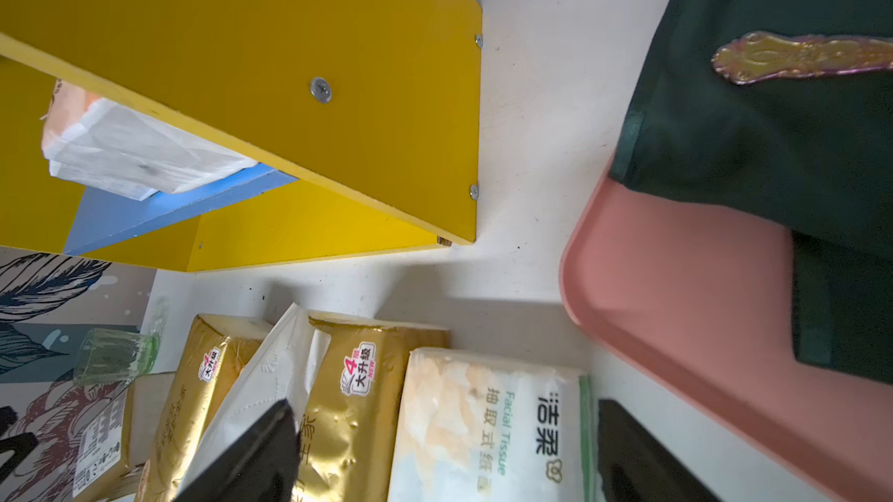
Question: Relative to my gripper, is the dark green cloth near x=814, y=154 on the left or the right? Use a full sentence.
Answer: Horizontally, the dark green cloth near x=814, y=154 is offset from the gripper to the right.

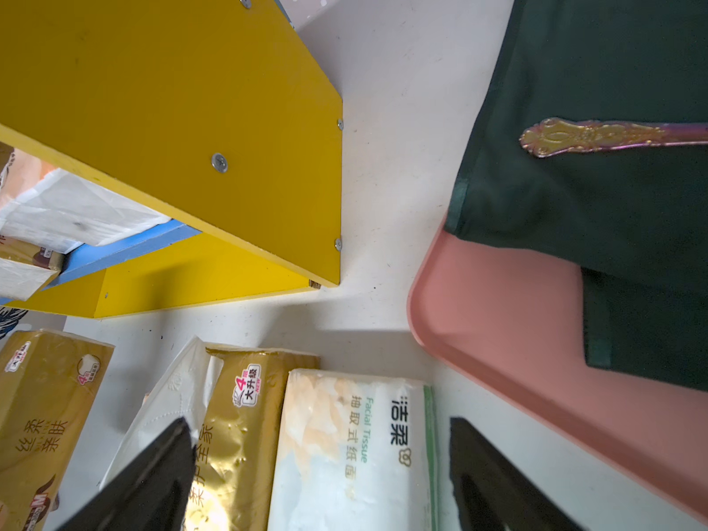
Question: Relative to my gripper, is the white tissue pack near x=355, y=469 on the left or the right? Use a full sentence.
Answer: Horizontally, the white tissue pack near x=355, y=469 is offset from the gripper to the right.

